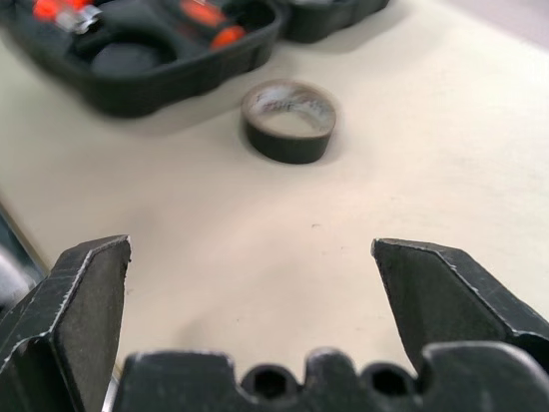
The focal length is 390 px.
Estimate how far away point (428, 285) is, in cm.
7.9
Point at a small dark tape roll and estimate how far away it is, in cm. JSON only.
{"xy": [296, 147], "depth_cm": 19.8}
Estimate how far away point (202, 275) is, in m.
0.159
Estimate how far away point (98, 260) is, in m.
0.079
